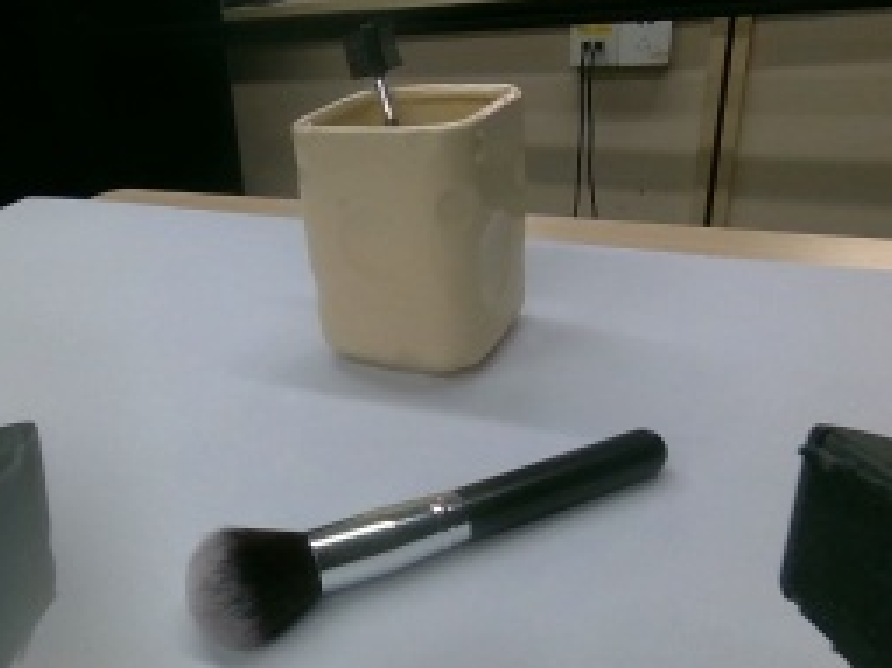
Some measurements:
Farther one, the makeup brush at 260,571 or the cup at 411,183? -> The cup is more distant.
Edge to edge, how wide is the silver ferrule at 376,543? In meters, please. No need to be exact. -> Around 0.02 meters, I'd say.
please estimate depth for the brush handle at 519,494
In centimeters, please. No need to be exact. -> I'd say 24 centimeters.
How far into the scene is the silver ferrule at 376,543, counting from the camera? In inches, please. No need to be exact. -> It's roughly 9 inches from the lens.
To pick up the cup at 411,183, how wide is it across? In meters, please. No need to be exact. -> About 0.10 meters, judging by the image.
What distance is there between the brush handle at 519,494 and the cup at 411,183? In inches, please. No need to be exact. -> 5 inches
